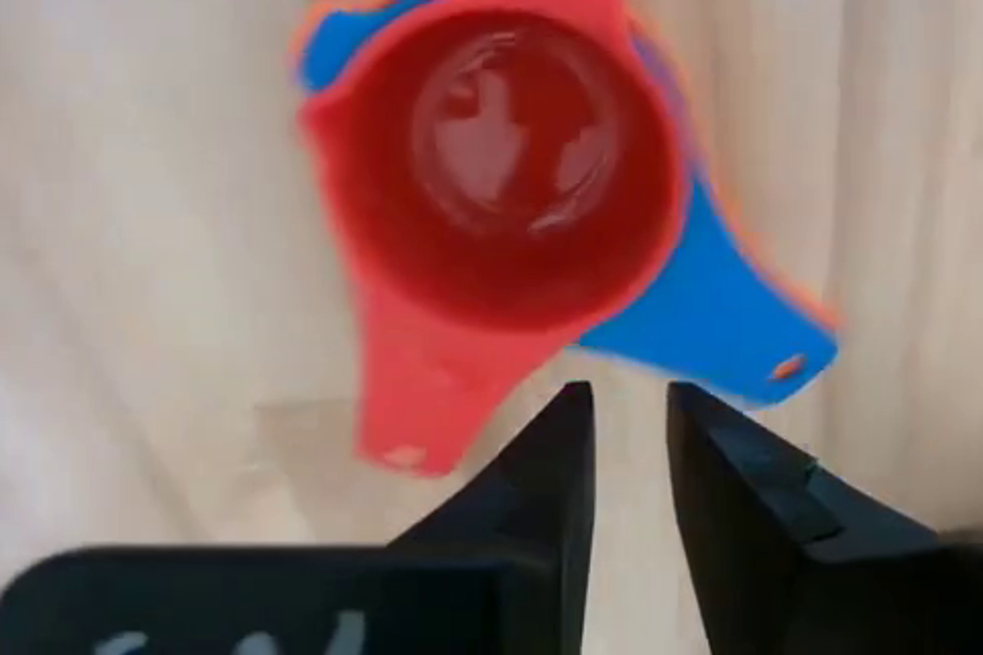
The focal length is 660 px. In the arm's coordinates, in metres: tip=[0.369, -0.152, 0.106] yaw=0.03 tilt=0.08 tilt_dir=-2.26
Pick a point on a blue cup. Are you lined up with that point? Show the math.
Blue cup: pixel (713, 320)
Spot straight below the gripper: (631, 309)
Gap right in the image: about 0.021 m
Gap up in the image: about -0.012 m
Image right, in the arm's axes = (cos(yaw), sin(yaw)) = (cos(0.03), sin(0.03)) = (1.000, 0.030)
Image up, in the arm's axes = (-sin(yaw), cos(yaw)) = (-0.030, 1.000)
Move = gap right * image right + gap up * image up = 0.021 * (1.000, 0.030) + (-0.012) * (-0.030, 1.000) = (0.021, -0.011) m
Goal = tip + move = (0.369, -0.152) + (0.021, -0.011) = (0.390, -0.163) m
Distance to move = sqrt(0.021^2 + (-0.011)^2) = 0.024 m
Lined up (within 0.02 m)? 0.024 >= 0.02, so no
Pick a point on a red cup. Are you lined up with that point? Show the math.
Red cup: pixel (509, 149)
Spot straight below the gripper: (631, 309)
Gap right in the image: about -0.032 m
Gap up in the image: about 0.025 m
Image right, in the arm's axes = (cos(yaw), sin(yaw)) = (cos(0.03), sin(0.03)) = (1.000, 0.030)
Image up, in the arm's axes = (-sin(yaw), cos(yaw)) = (-0.030, 1.000)
Move = gap right * image right + gap up * image up = -0.032 * (1.000, 0.030) + 0.025 * (-0.030, 1.000) = (-0.033, 0.024) m
Goal = tip + move = (0.369, -0.152) + (-0.033, 0.024) = (0.336, -0.128) m
Distance to move = sqrt((-0.033)^2 + 0.024^2) = 0.041 m
Lined up (within 0.02 m)? 0.041 >= 0.02, so no
